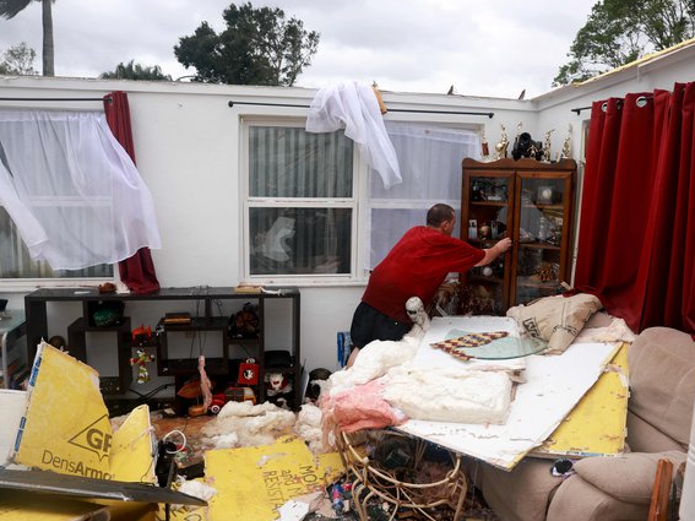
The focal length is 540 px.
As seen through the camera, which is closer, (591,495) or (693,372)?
(591,495)

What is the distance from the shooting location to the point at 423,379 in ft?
9.84

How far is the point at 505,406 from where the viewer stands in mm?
2769

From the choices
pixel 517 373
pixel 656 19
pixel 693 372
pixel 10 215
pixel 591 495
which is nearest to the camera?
pixel 591 495

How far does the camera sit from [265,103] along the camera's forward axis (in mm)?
4452

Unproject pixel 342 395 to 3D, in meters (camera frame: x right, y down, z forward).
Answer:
(-0.03, 0.76, 3.06)

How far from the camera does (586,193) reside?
12.8ft

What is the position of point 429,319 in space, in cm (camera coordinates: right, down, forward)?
(65, 46, 428)

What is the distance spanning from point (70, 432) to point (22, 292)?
2.50 m

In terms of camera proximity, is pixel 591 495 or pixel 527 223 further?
pixel 527 223

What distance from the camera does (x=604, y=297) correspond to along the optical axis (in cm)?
373

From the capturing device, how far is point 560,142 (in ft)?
14.9

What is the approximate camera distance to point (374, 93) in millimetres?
4441

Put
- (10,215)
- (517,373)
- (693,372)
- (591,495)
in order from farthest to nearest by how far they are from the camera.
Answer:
(10,215), (517,373), (693,372), (591,495)

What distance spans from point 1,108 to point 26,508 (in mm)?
3457

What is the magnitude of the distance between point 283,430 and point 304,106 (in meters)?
2.55

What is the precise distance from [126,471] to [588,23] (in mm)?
17875

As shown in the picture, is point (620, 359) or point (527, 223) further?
point (527, 223)

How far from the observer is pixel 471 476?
3216 millimetres

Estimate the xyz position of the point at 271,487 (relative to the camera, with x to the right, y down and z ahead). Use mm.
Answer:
(-453, 1358, 3277)

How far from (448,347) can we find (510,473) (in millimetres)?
1096

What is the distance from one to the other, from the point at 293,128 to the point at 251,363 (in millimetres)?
1980

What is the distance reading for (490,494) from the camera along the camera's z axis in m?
2.85
